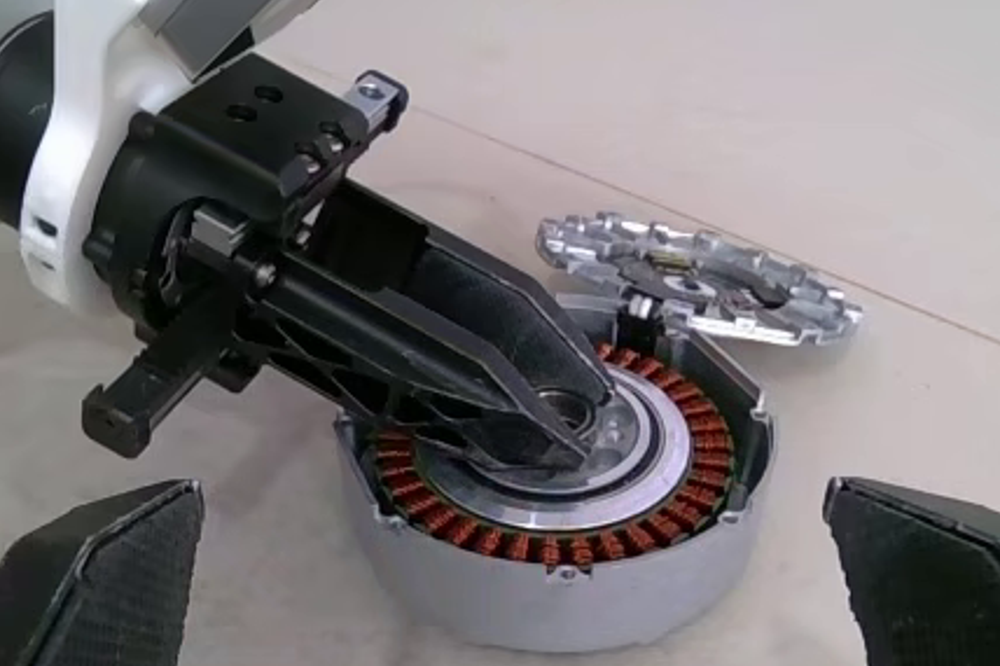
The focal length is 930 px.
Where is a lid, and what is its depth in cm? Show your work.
Position in the image: (720, 288)
Endpoints: (541, 254), (861, 315)
Apparent size = sqrt((861 - 541)^2 + (315 - 254)^2) = 326 px
Actual size ≈ 9.2 cm
Depth = focal length * actual size / apparent size = 930 * 9.2 / 326 = 26.2 cm
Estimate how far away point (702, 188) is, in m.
0.333
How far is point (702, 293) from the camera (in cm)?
25.3
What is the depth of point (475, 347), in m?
0.177
